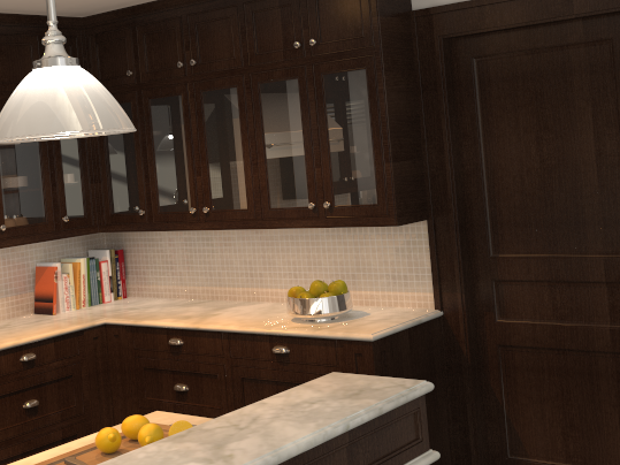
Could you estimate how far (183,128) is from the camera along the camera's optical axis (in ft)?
17.6

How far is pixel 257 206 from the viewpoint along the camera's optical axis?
16.9 feet

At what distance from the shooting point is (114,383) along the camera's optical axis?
5454 mm

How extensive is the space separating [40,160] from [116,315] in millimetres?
950

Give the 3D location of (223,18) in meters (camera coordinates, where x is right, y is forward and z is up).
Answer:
(-0.44, 5.12, 1.09)

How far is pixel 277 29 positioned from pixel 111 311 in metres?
1.88

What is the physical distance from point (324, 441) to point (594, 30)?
272 cm

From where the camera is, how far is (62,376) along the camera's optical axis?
5213 millimetres

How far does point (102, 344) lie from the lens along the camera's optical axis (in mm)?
5429

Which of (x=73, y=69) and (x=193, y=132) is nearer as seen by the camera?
(x=73, y=69)

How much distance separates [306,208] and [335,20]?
92 centimetres

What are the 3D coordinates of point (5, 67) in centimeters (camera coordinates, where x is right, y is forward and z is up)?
(-164, 529, 88)

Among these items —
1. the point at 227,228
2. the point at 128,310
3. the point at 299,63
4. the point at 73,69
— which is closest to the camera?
the point at 73,69

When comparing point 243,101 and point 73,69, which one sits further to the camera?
point 243,101

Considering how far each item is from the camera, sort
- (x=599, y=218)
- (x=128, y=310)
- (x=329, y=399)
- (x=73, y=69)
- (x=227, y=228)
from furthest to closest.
(x=128, y=310) > (x=227, y=228) > (x=599, y=218) > (x=329, y=399) > (x=73, y=69)

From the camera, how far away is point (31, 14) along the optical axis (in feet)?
17.7

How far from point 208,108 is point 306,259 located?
0.94 m

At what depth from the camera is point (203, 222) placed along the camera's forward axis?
5.36 meters

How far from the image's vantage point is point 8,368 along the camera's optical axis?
4.93 meters

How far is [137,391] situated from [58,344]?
50 cm

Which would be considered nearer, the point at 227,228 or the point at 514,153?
the point at 514,153

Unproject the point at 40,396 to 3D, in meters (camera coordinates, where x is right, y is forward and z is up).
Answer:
(-1.36, 5.11, -0.83)

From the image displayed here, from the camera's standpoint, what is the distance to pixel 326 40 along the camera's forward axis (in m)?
4.79
